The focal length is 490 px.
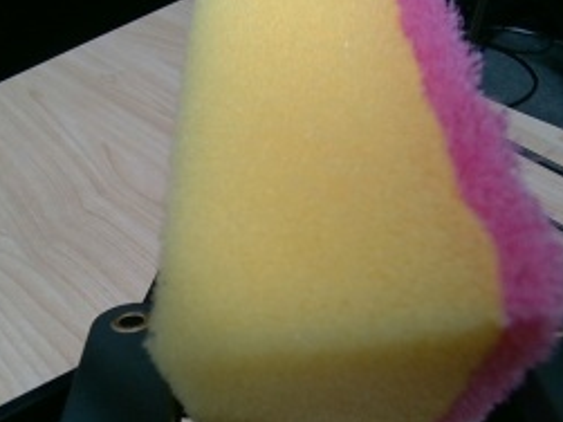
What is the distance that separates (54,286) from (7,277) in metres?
0.033

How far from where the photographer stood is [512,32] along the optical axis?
175.6 cm

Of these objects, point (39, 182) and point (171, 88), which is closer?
point (39, 182)

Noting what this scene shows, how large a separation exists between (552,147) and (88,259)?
325 mm

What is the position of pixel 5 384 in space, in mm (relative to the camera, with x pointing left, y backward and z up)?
(141, -241, -89)

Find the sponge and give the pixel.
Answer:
(324, 230)

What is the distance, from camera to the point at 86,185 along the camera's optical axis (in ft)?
1.121

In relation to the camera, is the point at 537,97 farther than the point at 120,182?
Yes

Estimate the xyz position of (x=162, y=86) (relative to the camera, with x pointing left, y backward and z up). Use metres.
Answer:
(0.103, -0.426, 0.108)

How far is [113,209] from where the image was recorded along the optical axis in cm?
32.3

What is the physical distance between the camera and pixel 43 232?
0.312 m

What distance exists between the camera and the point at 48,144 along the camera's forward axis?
1.232ft

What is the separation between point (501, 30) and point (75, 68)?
5.515 ft

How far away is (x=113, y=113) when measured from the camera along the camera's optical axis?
400 millimetres

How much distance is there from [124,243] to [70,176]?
0.084 metres

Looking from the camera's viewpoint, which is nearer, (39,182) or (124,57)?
(39,182)

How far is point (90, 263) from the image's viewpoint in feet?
0.960

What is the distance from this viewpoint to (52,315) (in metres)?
0.268
